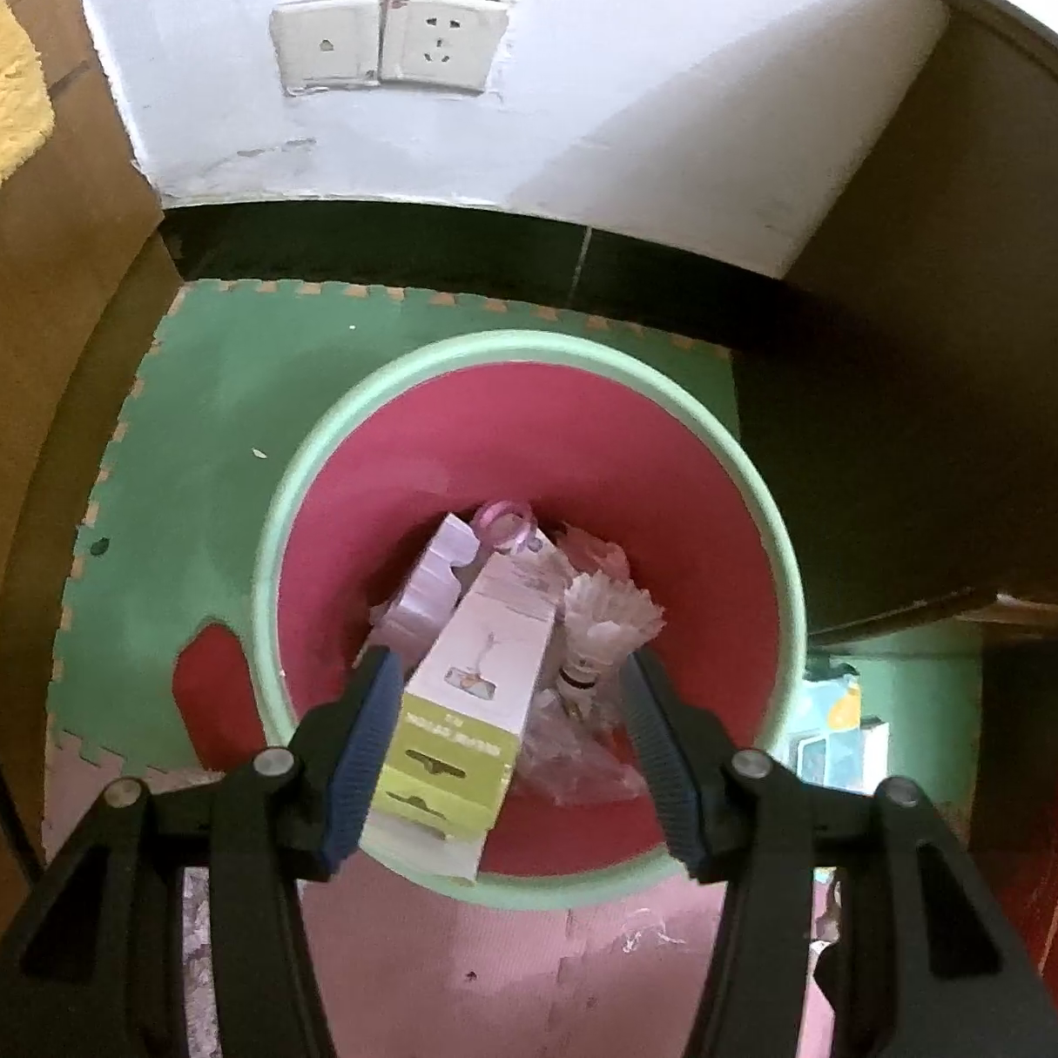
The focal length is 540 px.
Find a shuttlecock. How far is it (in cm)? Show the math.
Position in the image: (609, 616)
Edges: (559, 673), (634, 585)
Size in pixels = √((634 − 559)² + (673 − 585)²) = 116 px
Real size ≈ 7.5 cm
Depth = focal length × real size ÷ size in pixels = 540 × 7.5 ÷ 116 = 34.9 cm
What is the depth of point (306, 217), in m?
0.462
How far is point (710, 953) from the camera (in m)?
0.371
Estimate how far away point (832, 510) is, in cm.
36.4
